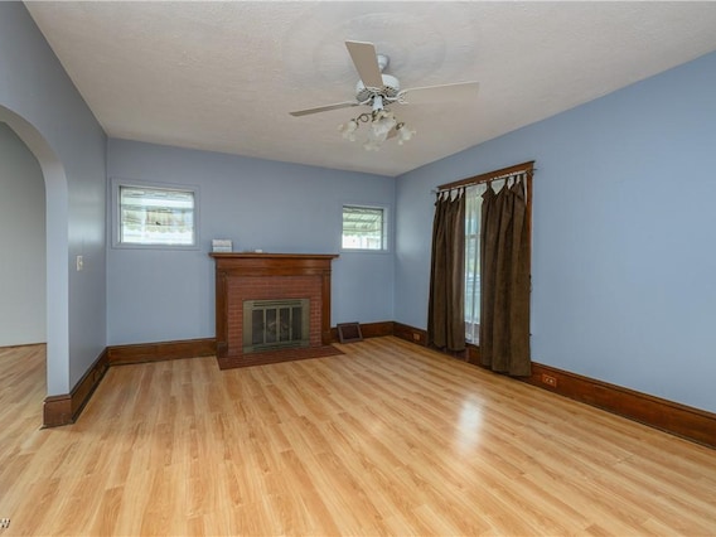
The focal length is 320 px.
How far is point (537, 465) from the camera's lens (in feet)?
6.79

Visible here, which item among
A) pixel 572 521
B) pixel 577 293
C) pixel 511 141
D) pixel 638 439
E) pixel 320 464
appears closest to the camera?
pixel 572 521

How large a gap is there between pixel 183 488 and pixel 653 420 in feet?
10.9

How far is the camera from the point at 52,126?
2.12 meters

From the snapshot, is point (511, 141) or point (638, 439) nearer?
point (638, 439)

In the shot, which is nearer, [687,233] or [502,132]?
[687,233]

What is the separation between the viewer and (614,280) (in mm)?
2868

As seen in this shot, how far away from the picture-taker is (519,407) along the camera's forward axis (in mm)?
2903

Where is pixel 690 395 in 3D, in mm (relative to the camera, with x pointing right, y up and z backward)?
(2365, -905, -2440)

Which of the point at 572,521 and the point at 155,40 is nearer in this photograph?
the point at 572,521

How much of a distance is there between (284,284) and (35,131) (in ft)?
9.87

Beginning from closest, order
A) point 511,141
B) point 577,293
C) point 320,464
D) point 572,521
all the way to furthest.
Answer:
1. point 572,521
2. point 320,464
3. point 577,293
4. point 511,141

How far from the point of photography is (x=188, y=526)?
4.85ft

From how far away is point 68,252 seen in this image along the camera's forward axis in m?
2.34

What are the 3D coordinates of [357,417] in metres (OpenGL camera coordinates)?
(-0.01, -1.20, -2.62)

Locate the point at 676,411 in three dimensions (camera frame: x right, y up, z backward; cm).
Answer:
(232, -105, -249)

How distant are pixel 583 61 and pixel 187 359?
4.91 m

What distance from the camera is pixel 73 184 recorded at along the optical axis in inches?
97.4

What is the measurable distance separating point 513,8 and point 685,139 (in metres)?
1.70

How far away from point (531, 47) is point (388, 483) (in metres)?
2.88

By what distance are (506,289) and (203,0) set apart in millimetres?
3537

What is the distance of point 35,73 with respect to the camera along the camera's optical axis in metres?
1.89

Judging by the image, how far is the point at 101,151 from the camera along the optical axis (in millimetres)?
3474
